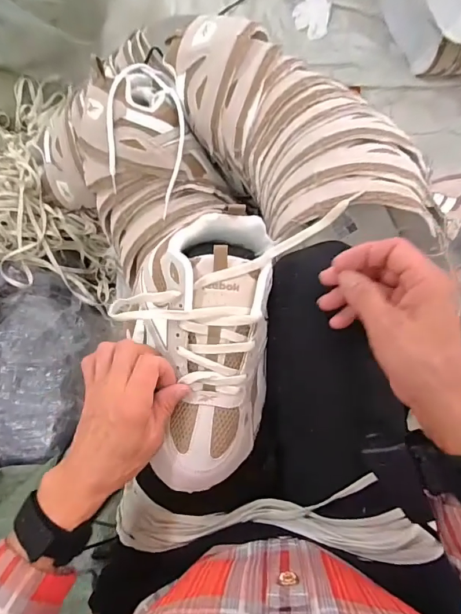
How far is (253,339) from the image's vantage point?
1.128 feet

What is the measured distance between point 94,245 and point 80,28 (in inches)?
17.85

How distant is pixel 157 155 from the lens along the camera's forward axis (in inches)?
18.06

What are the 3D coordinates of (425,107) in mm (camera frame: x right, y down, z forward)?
(374, -380, 858)

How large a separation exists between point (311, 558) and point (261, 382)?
148 millimetres

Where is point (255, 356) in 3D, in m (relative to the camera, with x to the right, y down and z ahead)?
(0.020, 0.045, 0.353)

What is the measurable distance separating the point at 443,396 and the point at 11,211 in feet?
2.41

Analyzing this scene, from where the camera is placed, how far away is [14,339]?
0.66 metres

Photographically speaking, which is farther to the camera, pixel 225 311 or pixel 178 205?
pixel 178 205

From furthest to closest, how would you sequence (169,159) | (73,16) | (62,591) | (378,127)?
(73,16) → (169,159) → (378,127) → (62,591)

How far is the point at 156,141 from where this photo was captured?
0.45 meters

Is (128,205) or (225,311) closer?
(225,311)

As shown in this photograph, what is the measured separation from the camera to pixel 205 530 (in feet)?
1.18

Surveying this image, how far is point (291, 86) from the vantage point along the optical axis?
18.11 inches

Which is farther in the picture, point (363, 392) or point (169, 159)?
point (169, 159)

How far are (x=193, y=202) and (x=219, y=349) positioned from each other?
0.22 metres

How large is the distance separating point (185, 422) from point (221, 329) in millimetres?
85

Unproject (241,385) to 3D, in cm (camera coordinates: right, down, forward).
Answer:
(0.9, 6.9, 34.5)

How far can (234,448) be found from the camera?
1.138 ft

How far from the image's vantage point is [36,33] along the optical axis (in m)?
0.82

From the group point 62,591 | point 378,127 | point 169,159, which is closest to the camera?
point 62,591

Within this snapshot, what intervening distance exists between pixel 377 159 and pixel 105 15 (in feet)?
2.67

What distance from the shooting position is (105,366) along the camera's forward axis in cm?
32.0
